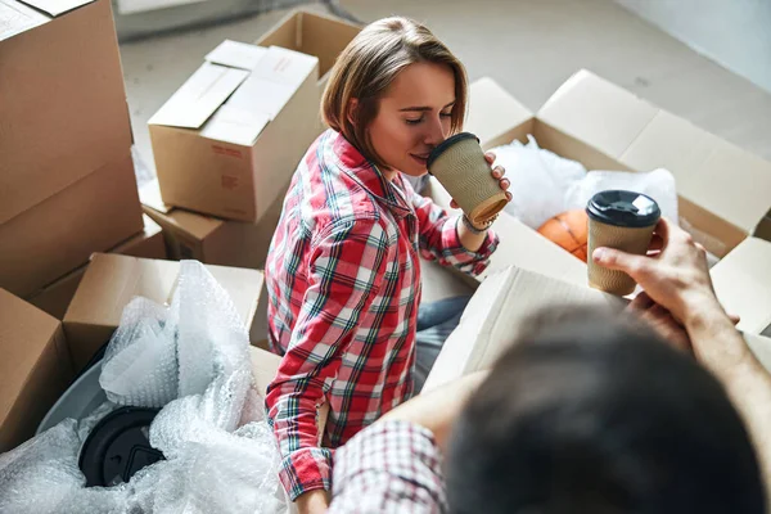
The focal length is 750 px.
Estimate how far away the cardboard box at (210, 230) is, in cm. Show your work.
Opposite edges: (142, 205), (280, 211)
Physical size ≈ 33.1 cm
Apparent size = √((280 - 142)² + (211 - 205)²) = 138 px
Depth = focal length × physical size / apparent size = 750 × 33.1 / 138 = 179.9 cm
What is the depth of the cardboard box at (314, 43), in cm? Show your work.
Opposite edges: (259, 37), (326, 80)
Physical size ≈ 22.7 cm
Apparent size = √((326 - 259)² + (80 - 37)²) = 80 px
Depth = focal length × physical size / apparent size = 750 × 22.7 / 80 = 212.8 cm
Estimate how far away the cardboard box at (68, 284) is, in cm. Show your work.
Opposite edges: (46, 312), (162, 230)
Physical size ≈ 31.5 cm
Apparent size = √((162 - 46)² + (312 - 230)²) = 142 px
Depth = focal length × physical size / apparent size = 750 × 31.5 / 142 = 166.4 cm
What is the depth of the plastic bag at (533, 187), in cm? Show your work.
Opposite edges: (492, 149), (567, 192)
Physical size ≈ 20.1 cm
Apparent size = √((567 - 492)² + (192 - 149)²) = 86 px
Depth = focal length × physical size / apparent size = 750 × 20.1 / 86 = 175.3 cm
